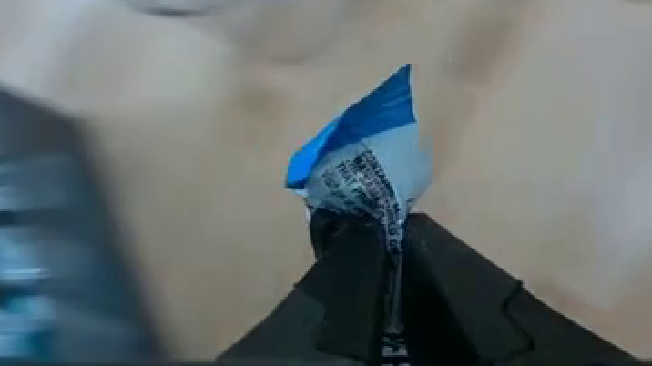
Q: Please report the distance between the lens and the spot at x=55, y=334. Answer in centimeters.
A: ~29.2 cm
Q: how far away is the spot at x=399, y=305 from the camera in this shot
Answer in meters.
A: ~0.095 m
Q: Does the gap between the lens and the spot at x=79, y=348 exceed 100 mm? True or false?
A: true
